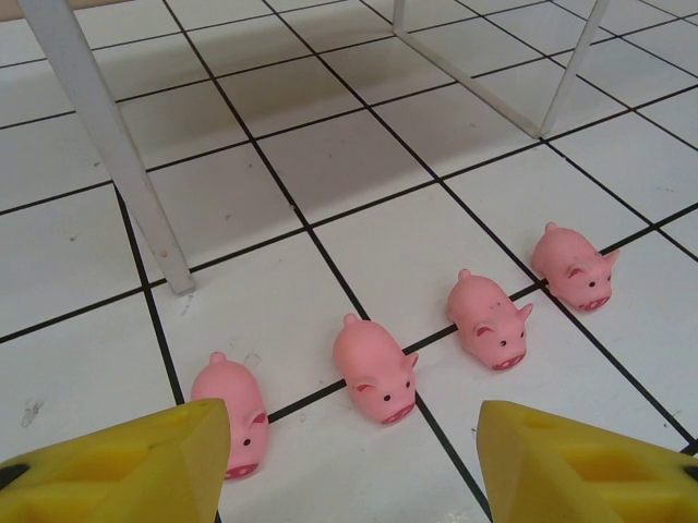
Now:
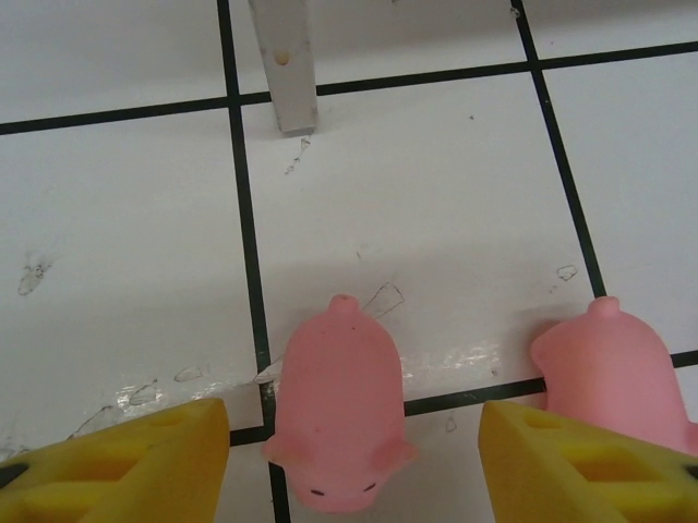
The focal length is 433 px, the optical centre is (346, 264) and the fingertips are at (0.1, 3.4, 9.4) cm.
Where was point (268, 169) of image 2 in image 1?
[171, 314]
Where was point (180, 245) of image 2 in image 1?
[124, 365]
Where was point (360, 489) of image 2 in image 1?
[241, 443]
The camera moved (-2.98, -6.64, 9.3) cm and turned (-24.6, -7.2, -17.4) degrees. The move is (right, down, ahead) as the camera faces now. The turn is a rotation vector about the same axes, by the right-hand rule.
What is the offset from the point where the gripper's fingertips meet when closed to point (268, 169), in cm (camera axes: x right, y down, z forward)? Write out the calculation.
Match in image 1: (171, 314)
Lens distortion: small
With the camera's turn undone = (171, 314) rotated by (24.6, 7.2, 17.4) degrees = (244, 78)
Shift in y = 78 - 169 = -91 px
Pixels from centre = 78 - 264 = -186 px
Depth = (focal length × move down - pixels from centre × move ahead) / shift = (433 × (-6.64) - (-186) × 9.3) / (-91) = (-2875.12 - (-1729.8)) / (-91) = -1145.32 / (-91) = 12.6 cm
Right of the camera = (x - centre x) × depth / focal length = (268 - 346) × 12.6 / 433 = -2.3 cm
Down from the camera = (y - centre y) × depth / focal length = (169 - 264) × 12.6 / 433 = -2.8 cm
Offset = (right, down, depth) - fingertips = (-2.3, -2.8, 12.6) - (0.1, 3.4, 9.4) = (-2.4, -6.2, 3.2) cm
Is that point where the fingertips would close? no
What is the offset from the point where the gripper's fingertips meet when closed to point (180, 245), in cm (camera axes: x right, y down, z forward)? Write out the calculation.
Match in image 1: (124, 365)
Lens distortion: small
With the camera's turn undone = (124, 365) rotated by (24.6, 7.2, 17.4) degrees = (193, 117)
Shift in y = 117 - 245 = -128 px
Pixels from centre = 117 - 264 = -147 px
Depth = (focal length × move down - pixels from centre × move ahead) / shift = (433 × (-6.64) - (-147) × 9.3) / (-128) = (-2875.12 - (-1367.1)) / (-128) = -1508.02 / (-128) = 11.8 cm
Right of the camera = (x - centre x) × depth / focal length = (180 - 346) × 11.8 / 433 = -4.5 cm
Down from the camera = (y - centre y) × depth / focal length = (245 - 264) × 11.8 / 433 = -0.5 cm
Offset = (right, down, depth) - fingertips = (-4.5, -0.5, 11.8) - (0.1, 3.4, 9.4) = (-4.6, -3.9, 2.4) cm
Is that point where the fingertips would close? no
